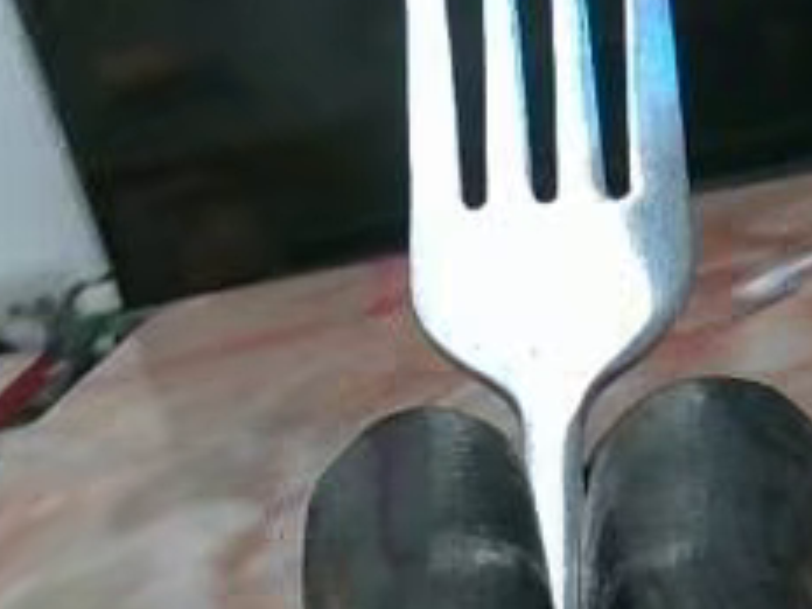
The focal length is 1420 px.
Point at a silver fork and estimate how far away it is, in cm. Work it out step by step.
Pixel: (540, 295)
Endpoints: (411, 268), (691, 264)
Size in the image = √((691 - 411)² + (268 - 264)²) = 280 px
Real size ≈ 2.3 cm
Distance from the camera = focal length · real size / size in the image = 1420 · 2.3 / 280 = 11.7 cm
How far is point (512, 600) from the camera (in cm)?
8.1
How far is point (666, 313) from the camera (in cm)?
11.0
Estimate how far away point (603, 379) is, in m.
0.109
